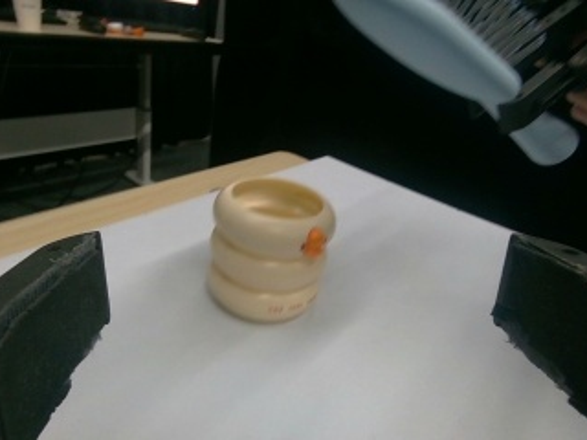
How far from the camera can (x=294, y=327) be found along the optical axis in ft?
1.131

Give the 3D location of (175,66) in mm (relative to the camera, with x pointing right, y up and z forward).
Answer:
(-669, 863, 2197)

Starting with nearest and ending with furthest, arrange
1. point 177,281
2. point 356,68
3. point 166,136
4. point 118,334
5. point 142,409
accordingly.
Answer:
point 142,409 → point 118,334 → point 177,281 → point 356,68 → point 166,136

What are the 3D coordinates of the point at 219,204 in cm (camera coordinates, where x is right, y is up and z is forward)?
(-6.0, 1.2, 31.5)

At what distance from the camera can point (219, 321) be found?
332mm

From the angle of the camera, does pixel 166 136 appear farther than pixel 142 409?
Yes

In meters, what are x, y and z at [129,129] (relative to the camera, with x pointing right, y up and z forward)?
(-0.765, 0.422, 1.798)

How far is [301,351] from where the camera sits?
0.323 m

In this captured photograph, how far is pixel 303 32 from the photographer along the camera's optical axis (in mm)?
1469

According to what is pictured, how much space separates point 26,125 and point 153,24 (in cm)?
62.2

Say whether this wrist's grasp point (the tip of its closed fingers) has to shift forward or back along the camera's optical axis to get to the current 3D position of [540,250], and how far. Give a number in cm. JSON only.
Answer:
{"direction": "back", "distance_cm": 3.2}

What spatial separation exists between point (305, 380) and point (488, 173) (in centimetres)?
112.5

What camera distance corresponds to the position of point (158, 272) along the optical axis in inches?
14.62

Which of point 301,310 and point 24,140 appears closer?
point 301,310

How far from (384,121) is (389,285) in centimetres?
103.0

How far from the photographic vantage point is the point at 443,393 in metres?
0.315

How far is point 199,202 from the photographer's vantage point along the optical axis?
0.510 m

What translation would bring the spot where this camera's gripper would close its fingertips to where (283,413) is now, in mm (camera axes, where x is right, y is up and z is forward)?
(-9, -124, 155)

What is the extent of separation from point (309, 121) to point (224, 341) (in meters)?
1.303

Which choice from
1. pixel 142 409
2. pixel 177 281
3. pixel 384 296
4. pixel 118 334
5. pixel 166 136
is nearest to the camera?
pixel 142 409

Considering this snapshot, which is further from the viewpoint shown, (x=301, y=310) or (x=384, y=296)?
(x=384, y=296)

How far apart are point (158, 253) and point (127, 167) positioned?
1865 millimetres

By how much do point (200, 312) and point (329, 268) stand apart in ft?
0.511

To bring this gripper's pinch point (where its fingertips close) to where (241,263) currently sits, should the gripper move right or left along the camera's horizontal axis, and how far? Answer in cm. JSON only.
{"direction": "left", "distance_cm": 4.3}

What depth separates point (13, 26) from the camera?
1007 mm

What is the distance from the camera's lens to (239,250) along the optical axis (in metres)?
0.311

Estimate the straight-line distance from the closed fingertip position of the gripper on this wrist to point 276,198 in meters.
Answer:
0.259
